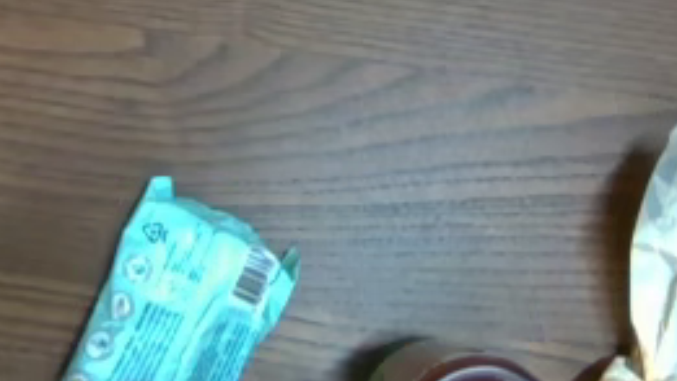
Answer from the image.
The image puts the spot at column 309, row 361 at a depth of 388 millimeters.
The segment joining the spot at column 309, row 361 and the spot at column 535, row 195 has a length of 131 millimeters.
The spot at column 535, row 195 has a depth from the camera of 413 millimeters.
The spot at column 260, row 1 is at a depth of 404 millimeters.
Relative to the camera, the spot at column 94, row 244 sits at a depth of 378 millimeters.
